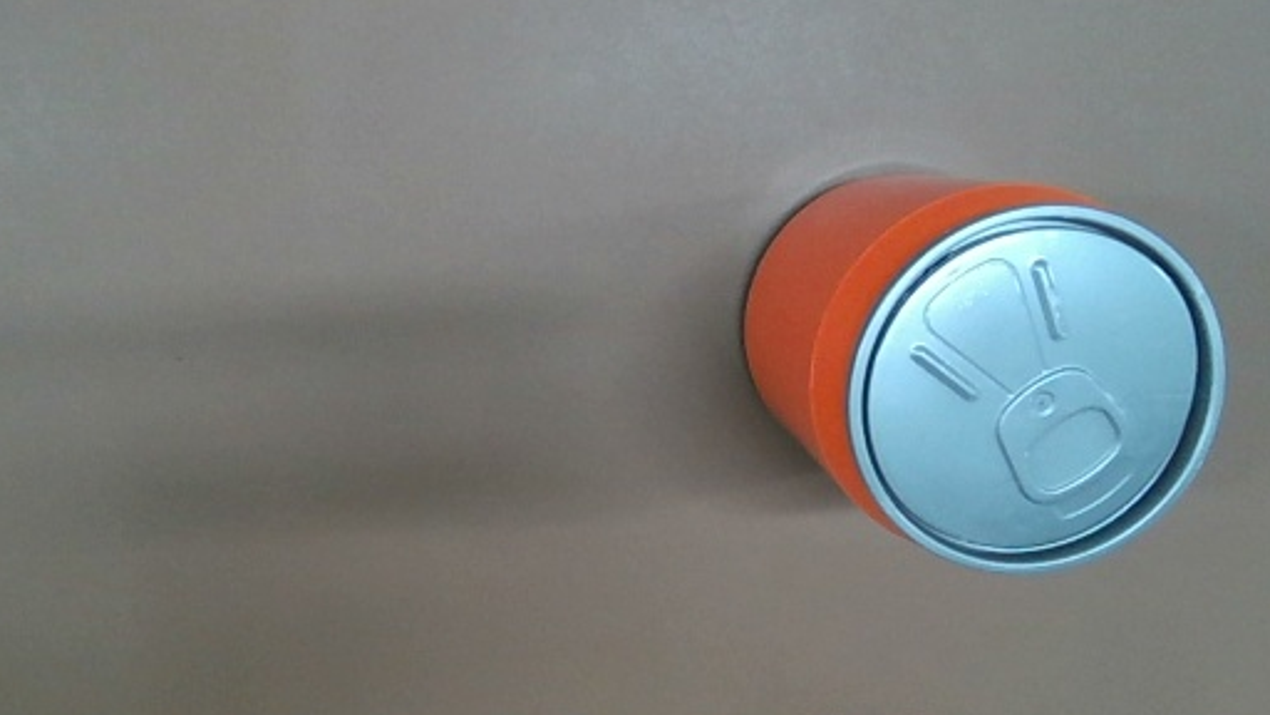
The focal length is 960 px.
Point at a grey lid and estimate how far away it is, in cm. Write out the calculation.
Location: (1040, 371)
Endpoints: (852, 388), (1221, 388)
Size in pixels = 1221 - 852 = 369 px
Physical size ≈ 16.3 cm
Distance = focal length · physical size / size in pixels = 960 · 16.3 / 369 = 42.4 cm
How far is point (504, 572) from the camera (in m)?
0.655
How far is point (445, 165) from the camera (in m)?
0.588
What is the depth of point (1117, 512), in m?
0.439
